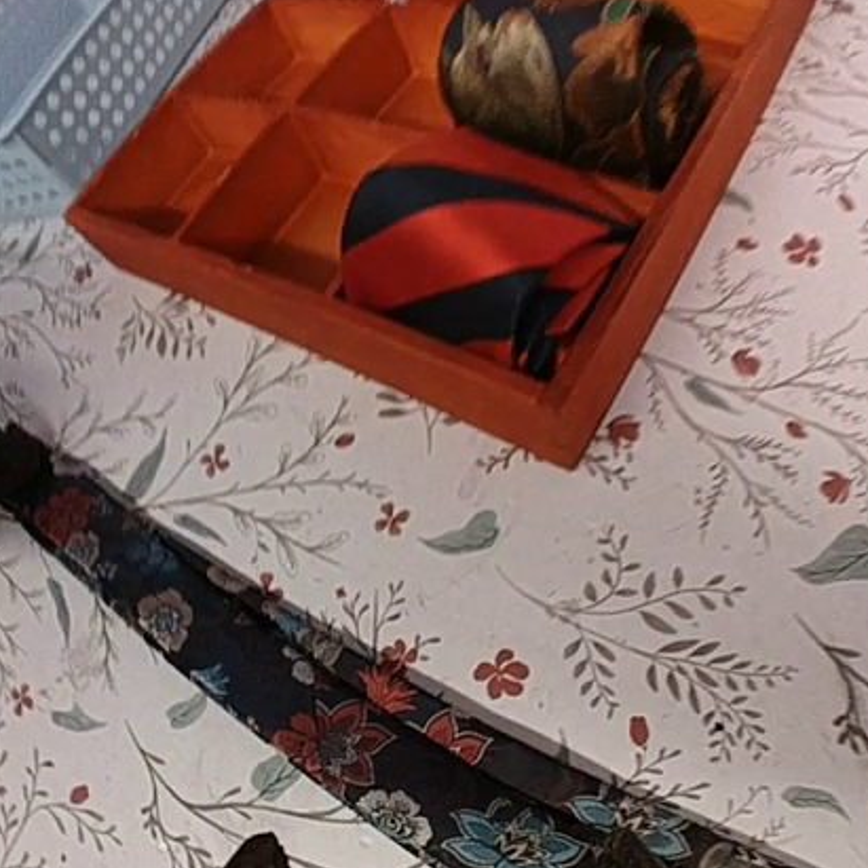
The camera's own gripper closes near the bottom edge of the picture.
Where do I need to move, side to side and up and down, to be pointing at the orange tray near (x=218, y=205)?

I'd say 89 mm left and 77 mm up.

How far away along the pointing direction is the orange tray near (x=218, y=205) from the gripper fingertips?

The orange tray near (x=218, y=205) is 242 mm ahead.

